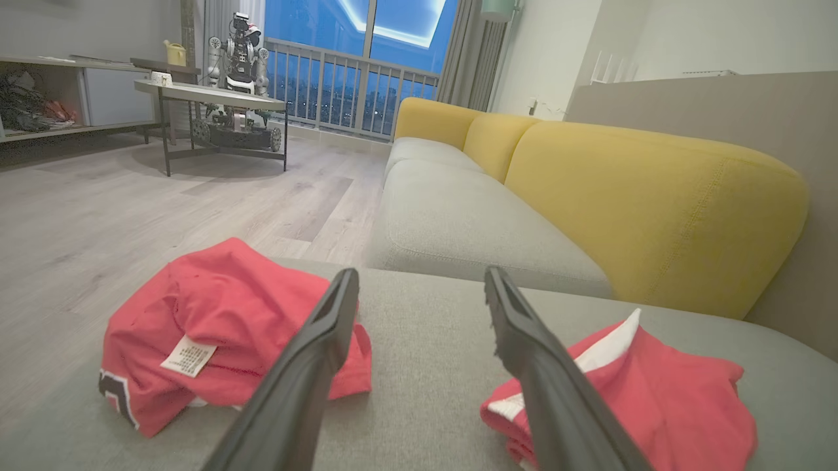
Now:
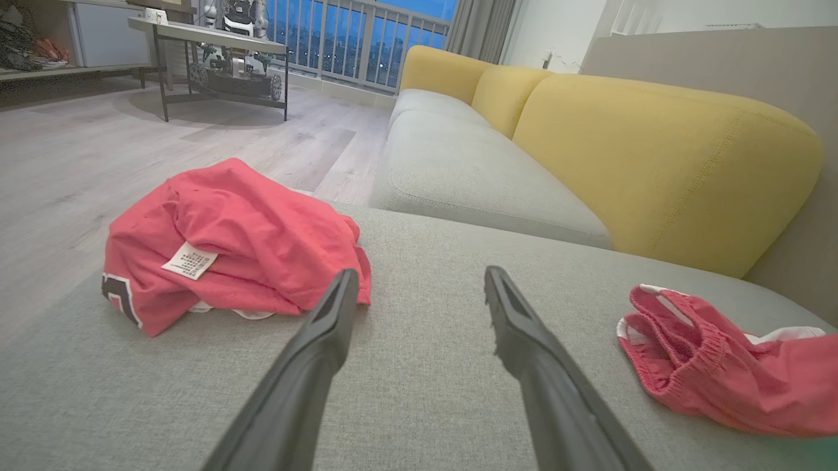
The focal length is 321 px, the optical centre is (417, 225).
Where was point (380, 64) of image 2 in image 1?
[375, 111]
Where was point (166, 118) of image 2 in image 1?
[168, 172]
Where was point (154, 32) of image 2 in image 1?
[159, 94]
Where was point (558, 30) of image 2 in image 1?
[542, 79]
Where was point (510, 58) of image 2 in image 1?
[498, 106]
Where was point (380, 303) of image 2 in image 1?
[382, 385]
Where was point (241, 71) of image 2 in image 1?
[242, 125]
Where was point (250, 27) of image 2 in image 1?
[251, 85]
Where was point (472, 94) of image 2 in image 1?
[463, 140]
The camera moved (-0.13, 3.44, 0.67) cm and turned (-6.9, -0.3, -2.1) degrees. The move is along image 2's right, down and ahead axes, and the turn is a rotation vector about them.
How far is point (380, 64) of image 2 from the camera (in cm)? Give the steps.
Same point in image 1: (375, 111)
Lens distortion: small
With the camera's turn undone = (375, 111) rotated by (6.9, 0.3, 2.1) degrees = (380, 64)
Disparity in x = 380 - 380 = 0 px, too small to triangulate
Depth ≈ 315.1 cm
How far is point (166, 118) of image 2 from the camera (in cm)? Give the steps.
Same point in image 1: (168, 172)
Lens distortion: small
With the camera's turn undone = (168, 172) rotated by (6.9, 0.3, 2.1) degrees = (166, 122)
Disparity in y = 122 - 118 = 4 px, too small to triangulate
Depth ≈ 156.0 cm
